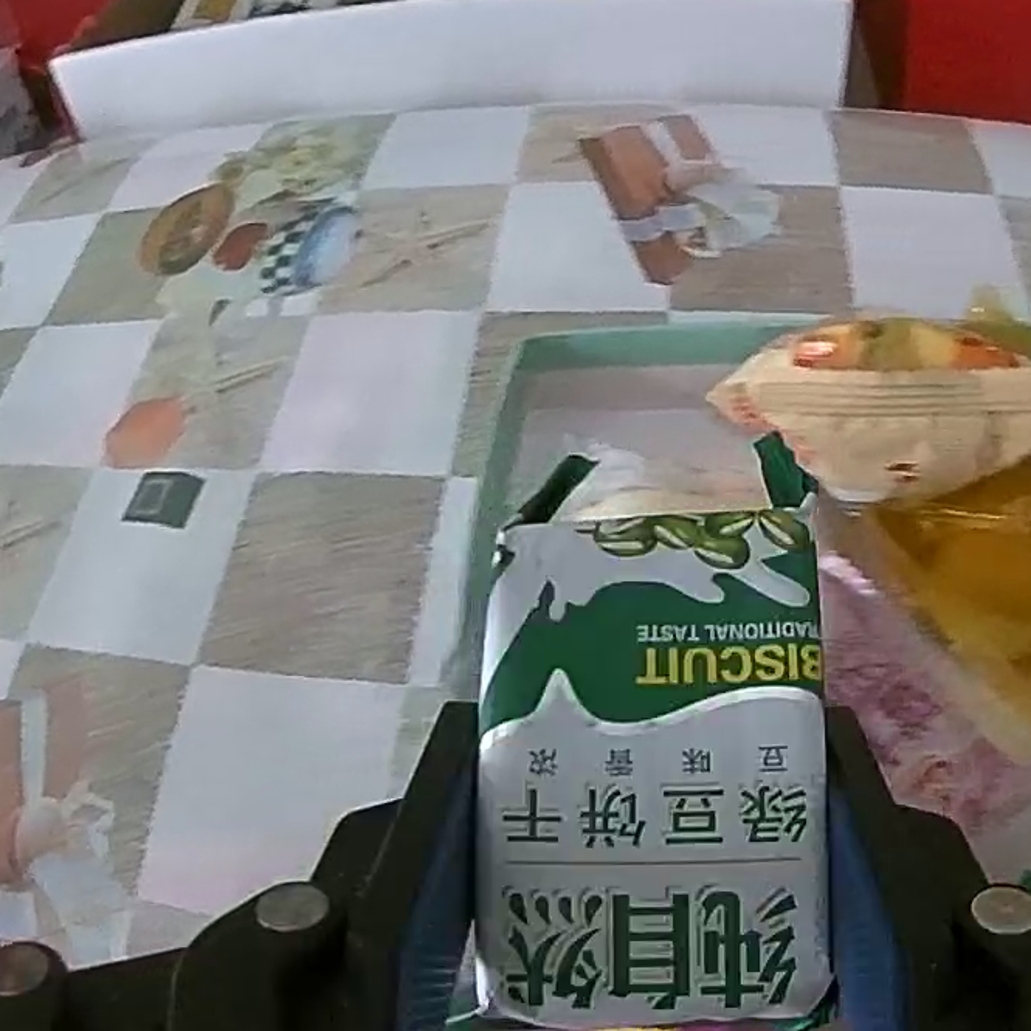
Ignore everything else; how wide is the green-and-white biscuit packet at x=650, y=794? Reply in plain English. -> I'd say 39 mm.
